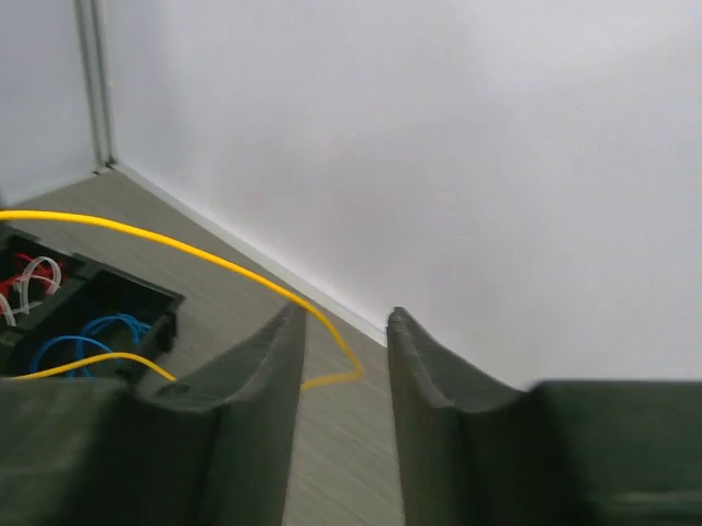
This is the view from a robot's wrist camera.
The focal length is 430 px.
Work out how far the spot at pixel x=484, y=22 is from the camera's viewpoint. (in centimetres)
43.2
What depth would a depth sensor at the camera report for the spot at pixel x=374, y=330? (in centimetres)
69.0
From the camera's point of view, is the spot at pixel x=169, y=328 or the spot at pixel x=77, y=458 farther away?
spot at pixel x=169, y=328
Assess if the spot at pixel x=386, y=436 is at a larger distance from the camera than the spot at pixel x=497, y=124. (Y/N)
Y.
